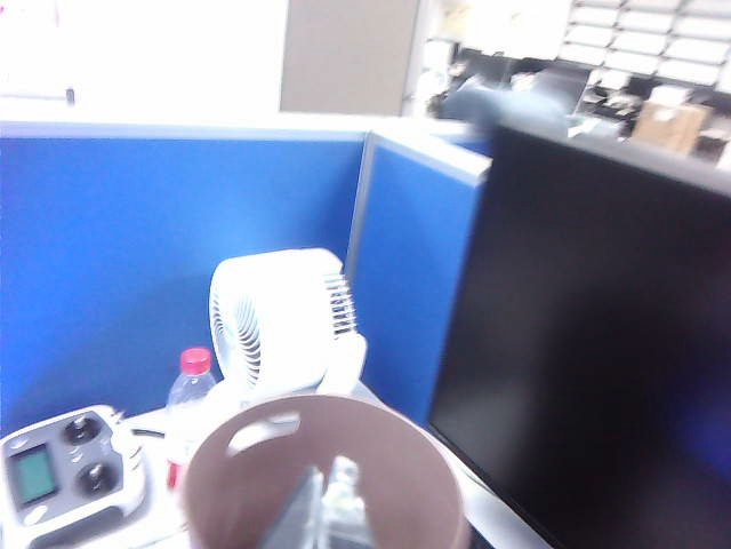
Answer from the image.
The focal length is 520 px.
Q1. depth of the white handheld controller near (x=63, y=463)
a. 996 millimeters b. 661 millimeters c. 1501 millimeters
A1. b

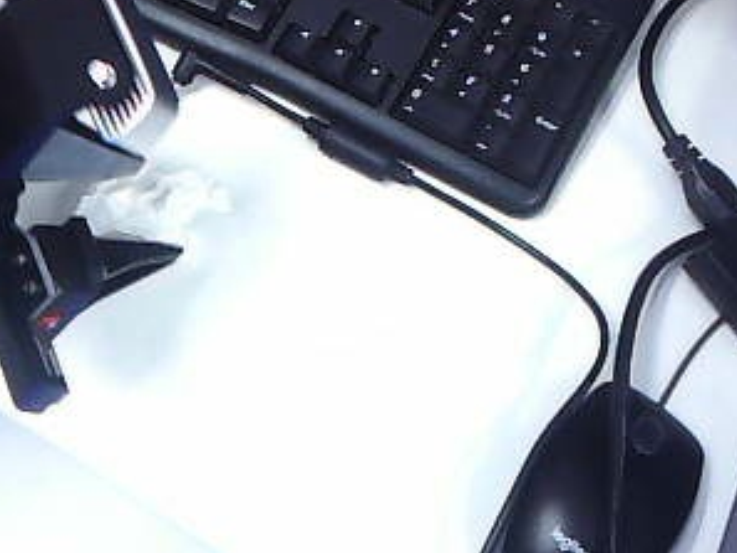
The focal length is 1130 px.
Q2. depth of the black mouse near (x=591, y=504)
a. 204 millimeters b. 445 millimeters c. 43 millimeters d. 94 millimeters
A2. b

